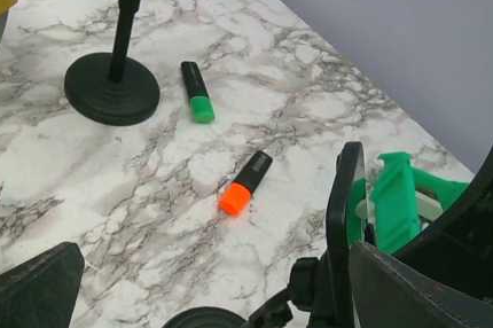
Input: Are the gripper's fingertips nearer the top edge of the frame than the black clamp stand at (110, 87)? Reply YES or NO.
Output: NO
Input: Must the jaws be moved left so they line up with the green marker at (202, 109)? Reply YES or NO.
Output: YES
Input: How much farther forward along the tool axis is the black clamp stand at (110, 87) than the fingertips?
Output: 35.3 cm
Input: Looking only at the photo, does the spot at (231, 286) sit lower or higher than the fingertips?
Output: Lower
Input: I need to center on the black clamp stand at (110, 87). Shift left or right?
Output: Left
